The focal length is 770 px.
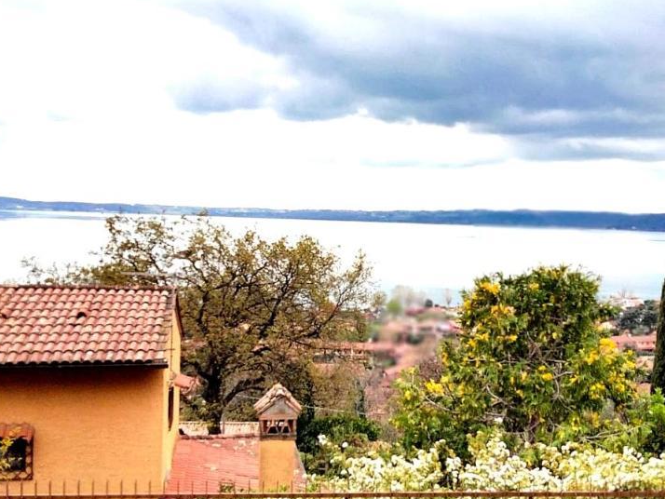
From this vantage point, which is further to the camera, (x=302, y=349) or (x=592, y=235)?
(x=302, y=349)

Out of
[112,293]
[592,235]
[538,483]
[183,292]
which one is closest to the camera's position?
[538,483]

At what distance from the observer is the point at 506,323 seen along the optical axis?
387 inches

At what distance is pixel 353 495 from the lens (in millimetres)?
6049

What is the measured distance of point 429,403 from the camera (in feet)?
33.5

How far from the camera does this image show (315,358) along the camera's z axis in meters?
26.1

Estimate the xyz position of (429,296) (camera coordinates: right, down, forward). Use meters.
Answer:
(0.76, 0.37, 5.95)

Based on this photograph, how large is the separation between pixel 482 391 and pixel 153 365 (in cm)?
519

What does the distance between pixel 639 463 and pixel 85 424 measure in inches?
350

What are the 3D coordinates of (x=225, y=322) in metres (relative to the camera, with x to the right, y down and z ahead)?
(-3.52, 2.45, 25.67)

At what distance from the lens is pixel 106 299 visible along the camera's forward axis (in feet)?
45.8

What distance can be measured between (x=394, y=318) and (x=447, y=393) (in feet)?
15.7

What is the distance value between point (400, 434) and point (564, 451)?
3.58 meters

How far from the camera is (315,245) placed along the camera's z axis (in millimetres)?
26810

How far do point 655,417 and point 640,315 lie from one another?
218 centimetres

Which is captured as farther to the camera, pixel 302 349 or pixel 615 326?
pixel 302 349

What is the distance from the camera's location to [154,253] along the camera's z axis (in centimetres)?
2660

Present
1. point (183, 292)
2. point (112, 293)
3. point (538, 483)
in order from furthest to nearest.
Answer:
point (183, 292) → point (112, 293) → point (538, 483)

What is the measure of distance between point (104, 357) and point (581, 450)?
7.37 m

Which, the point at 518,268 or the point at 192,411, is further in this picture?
the point at 192,411

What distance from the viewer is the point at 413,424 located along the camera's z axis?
10.2m

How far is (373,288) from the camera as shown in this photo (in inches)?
1088

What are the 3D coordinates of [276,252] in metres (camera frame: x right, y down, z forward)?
(-1.88, 0.13, 26.13)
